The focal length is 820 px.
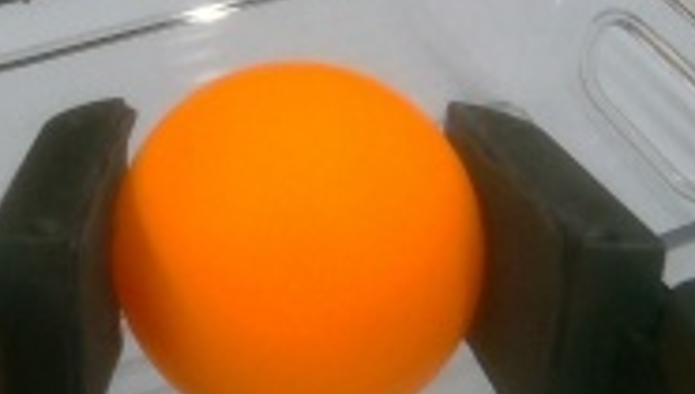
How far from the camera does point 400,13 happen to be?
0.23 meters

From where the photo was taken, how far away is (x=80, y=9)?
29.9 centimetres

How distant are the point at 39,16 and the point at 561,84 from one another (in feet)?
0.61

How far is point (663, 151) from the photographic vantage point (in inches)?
9.30

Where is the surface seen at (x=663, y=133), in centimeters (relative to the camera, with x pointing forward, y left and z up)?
(23.4, -8.2, 1.8)

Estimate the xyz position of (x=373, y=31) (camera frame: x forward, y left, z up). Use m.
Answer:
(0.230, -0.007, 0.047)

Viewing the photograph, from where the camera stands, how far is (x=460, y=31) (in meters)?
0.25

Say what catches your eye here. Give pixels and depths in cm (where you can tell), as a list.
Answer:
- orange ball [291, 238]
- tray [542, 5]: 24.8 cm

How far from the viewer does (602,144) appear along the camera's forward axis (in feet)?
0.85

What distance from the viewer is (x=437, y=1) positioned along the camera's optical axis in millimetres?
232

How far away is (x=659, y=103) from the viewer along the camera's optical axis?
0.23 metres

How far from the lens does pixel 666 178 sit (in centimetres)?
23.9

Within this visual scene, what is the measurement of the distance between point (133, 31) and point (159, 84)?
2.0cm
